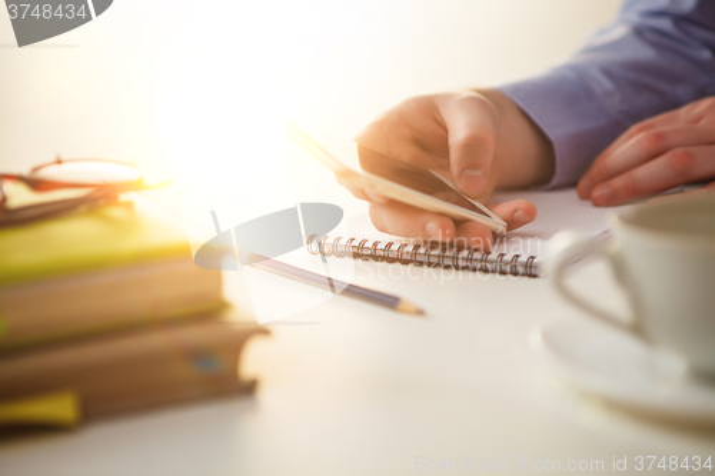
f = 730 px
line length the spot at (478, 130) to the phone in hand located at (399, 182) ... 94 mm
the spot at (89, 256)/the phone in hand located at (399, 182) farther from lens ... the phone in hand located at (399, 182)
the spot at (478, 130) camera distance ... 474 mm
est. distance the spot at (382, 312) to the spot at (89, 256) ... 143 mm
